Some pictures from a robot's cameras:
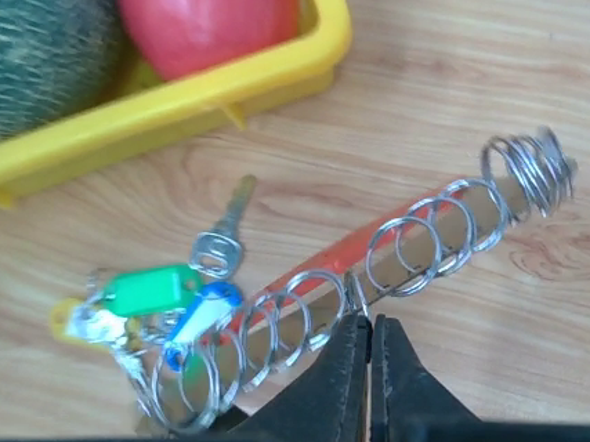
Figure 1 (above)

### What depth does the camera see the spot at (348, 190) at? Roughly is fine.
290 millimetres

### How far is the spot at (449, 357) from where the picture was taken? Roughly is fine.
265 millimetres

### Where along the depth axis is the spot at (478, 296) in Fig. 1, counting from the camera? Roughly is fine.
267 millimetres

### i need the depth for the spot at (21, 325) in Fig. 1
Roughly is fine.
314 millimetres

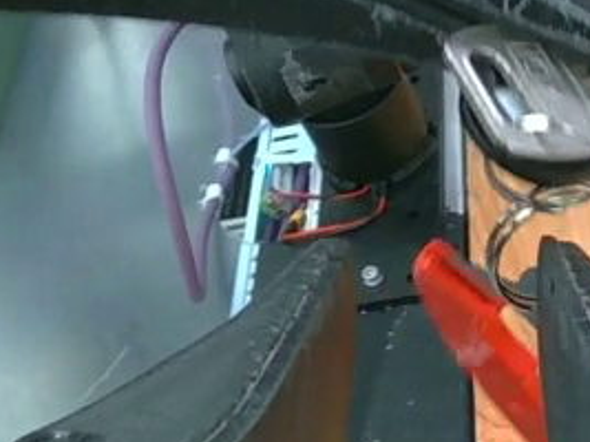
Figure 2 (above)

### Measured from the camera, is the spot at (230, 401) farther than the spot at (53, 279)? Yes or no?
no

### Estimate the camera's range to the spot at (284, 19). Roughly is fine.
141 millimetres

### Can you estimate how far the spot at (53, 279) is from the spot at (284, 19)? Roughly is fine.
477 millimetres

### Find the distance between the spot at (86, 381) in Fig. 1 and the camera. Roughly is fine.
301 millimetres

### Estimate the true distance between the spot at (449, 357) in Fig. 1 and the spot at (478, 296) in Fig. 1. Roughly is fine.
31 millimetres

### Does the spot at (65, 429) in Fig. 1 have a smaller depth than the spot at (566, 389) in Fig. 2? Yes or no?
no

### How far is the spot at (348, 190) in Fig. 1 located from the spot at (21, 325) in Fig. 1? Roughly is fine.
179 millimetres

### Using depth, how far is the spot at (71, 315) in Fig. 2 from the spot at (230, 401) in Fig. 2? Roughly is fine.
500 millimetres

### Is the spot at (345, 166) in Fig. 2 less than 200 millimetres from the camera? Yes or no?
no

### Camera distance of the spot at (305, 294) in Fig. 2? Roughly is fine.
119 millimetres

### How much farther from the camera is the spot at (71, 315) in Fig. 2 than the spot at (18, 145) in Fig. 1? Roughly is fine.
314 millimetres

